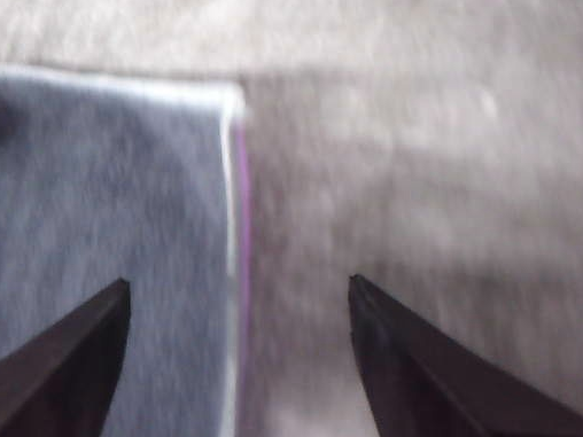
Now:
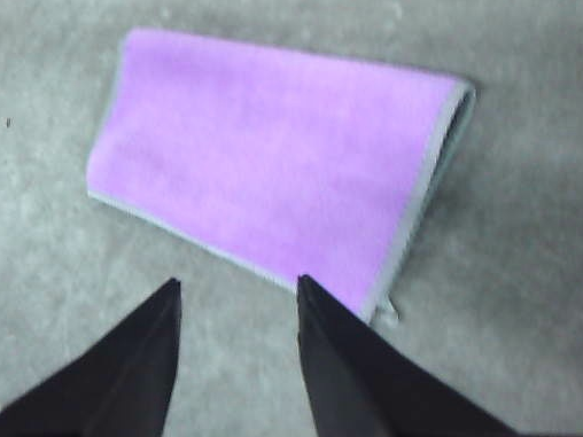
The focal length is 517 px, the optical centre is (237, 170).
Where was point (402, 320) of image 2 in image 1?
out of view
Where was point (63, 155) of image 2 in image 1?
out of view
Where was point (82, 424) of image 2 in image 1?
on the gripper
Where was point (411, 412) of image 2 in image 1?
on the gripper
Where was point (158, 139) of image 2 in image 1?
out of view
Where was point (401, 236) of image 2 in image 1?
out of view
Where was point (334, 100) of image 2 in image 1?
out of view
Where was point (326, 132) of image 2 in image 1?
out of view
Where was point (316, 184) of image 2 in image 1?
out of view
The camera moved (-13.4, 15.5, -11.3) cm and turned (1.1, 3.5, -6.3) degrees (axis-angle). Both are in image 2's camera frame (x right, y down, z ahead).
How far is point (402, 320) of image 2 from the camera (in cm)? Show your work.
In image 1: out of view, so can't triangulate
Estimated depth ≈ 23.0 cm
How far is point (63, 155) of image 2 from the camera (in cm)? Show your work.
In image 1: out of view, so can't triangulate
Estimated depth ≈ 39.8 cm
